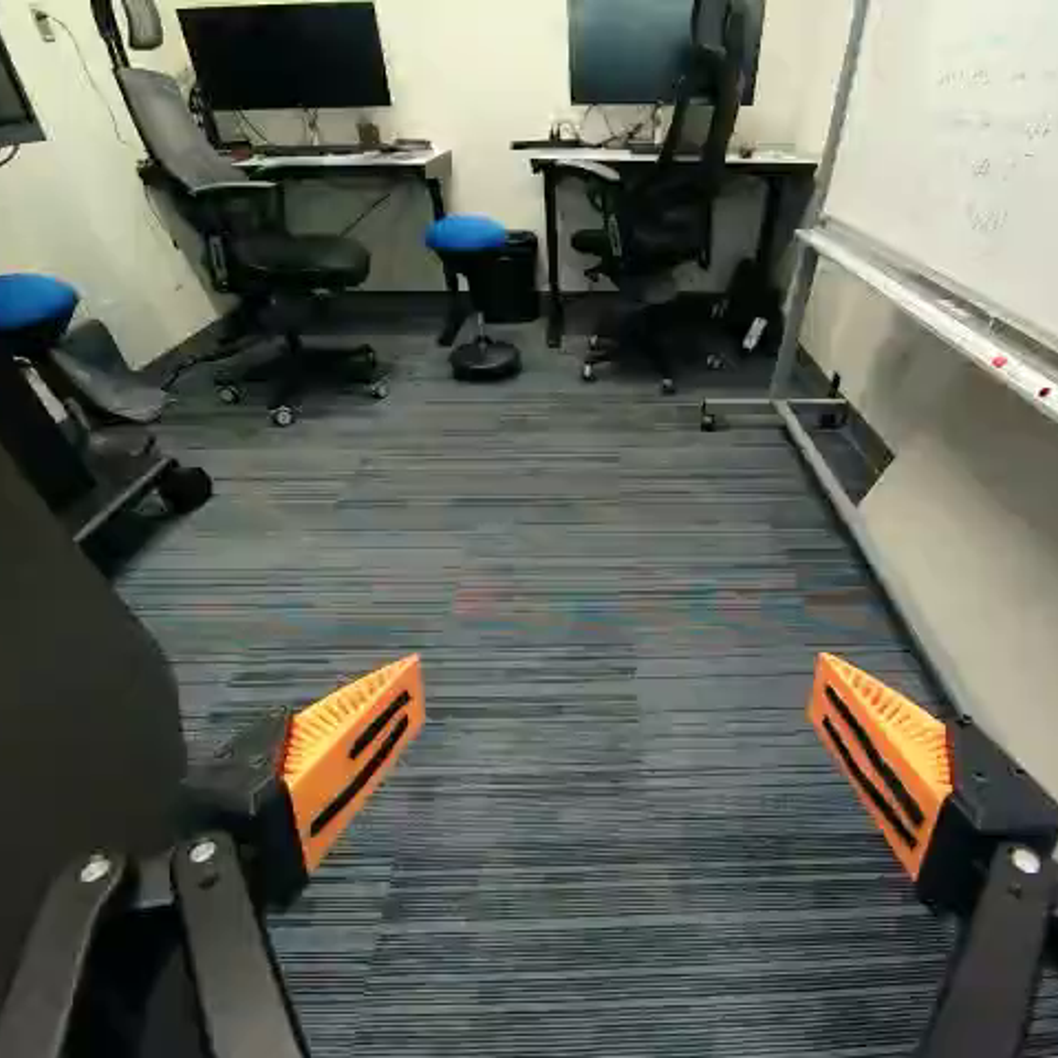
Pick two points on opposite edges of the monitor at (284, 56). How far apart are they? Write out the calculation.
Actual size ≈ 80.8 cm
Opposite edges: (191, 59), (383, 53)
Size in the image = √((383 - 191)² + (59 - 53)²) = 192 px
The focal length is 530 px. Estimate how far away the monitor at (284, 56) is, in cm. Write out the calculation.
Depth = focal length · actual size / size in the image = 530 · 80.8 / 192 = 223.0 cm
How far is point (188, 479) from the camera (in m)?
1.565
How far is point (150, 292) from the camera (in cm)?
224.6
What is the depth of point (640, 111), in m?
2.443
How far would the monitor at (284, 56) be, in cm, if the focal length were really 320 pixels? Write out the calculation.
Depth = focal length · actual size / size in the image = 320 · 80.8 / 192 = 134.7 cm
